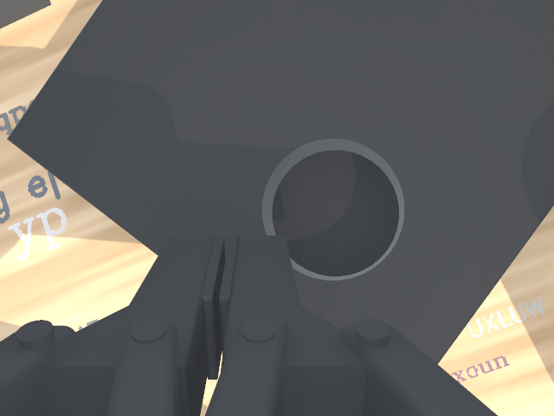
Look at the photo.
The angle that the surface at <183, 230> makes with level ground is 0 degrees.
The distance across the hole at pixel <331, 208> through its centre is 1.3 inches.
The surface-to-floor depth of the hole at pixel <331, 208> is 0.6 inches.
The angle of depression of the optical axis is 81 degrees.
